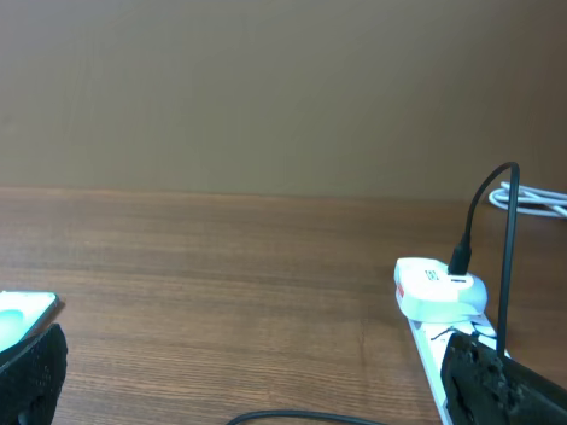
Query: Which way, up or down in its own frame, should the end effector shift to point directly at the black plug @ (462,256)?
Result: down
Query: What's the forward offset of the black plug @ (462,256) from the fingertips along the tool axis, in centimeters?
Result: 21.4 centimeters
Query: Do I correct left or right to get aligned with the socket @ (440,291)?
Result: right
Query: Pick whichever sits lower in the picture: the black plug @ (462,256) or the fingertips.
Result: the fingertips
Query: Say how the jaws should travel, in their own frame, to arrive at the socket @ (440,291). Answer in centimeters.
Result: 15.3 centimeters right / 12.7 centimeters down / 19.4 centimeters forward
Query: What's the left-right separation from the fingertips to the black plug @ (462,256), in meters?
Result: 0.175 meters right
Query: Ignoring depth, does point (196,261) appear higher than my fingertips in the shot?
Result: yes
